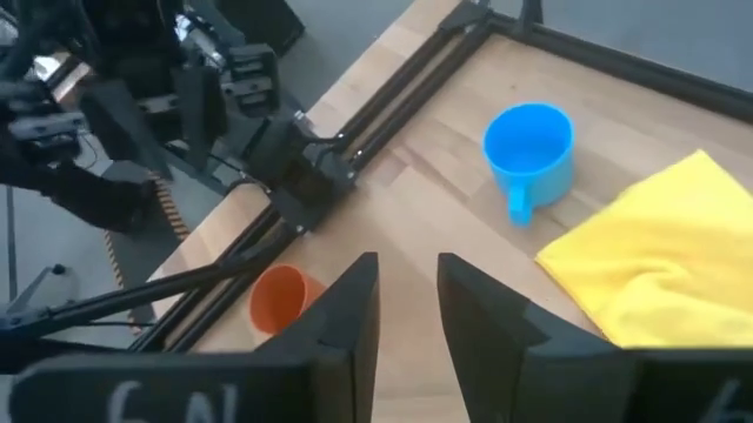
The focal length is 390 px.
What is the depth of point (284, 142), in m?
0.472
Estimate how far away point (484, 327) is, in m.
0.075
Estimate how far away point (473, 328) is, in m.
0.080
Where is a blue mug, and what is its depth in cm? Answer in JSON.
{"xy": [530, 136], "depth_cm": 43.1}
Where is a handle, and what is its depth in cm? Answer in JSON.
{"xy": [521, 210], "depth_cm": 38.1}
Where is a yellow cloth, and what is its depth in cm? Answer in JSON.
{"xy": [652, 264], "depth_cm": 35.1}
